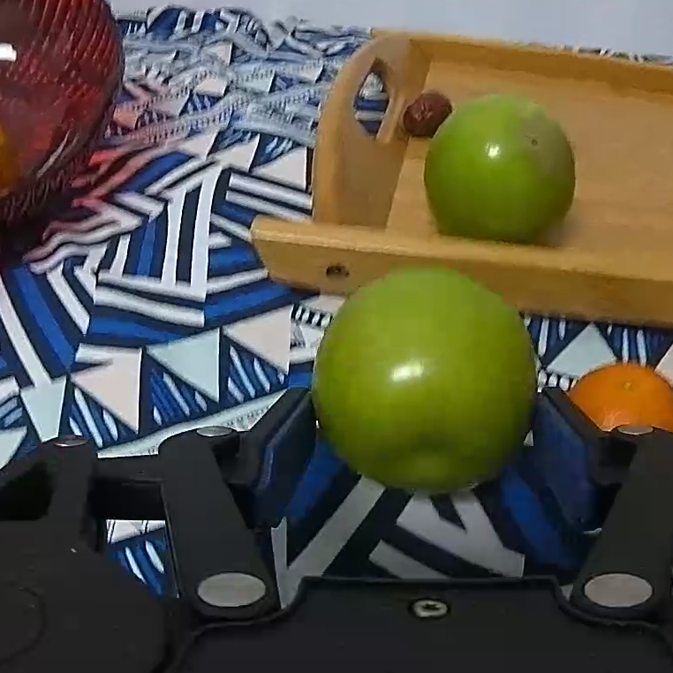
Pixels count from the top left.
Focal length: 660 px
Q1. Counting sideways only, which of the tangerine at [616, 394] or the green apple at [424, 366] sits farther from the right side of the frame?
A1. the green apple

Q2. To widen the gap between the green apple and the tangerine at [616, 394] by nudging only the tangerine at [616, 394], which side of the tangerine at [616, 394] do you touch, left or right, in the camera's view?
A2. left

Q3. Would a depth camera at this viewpoint give the tangerine at [616, 394] a lesser depth reading than the green apple?
A3. no

Q4. Would a student be correct in claiming the camera is closer to the green apple than to the tangerine at [616, 394]?
A4. yes

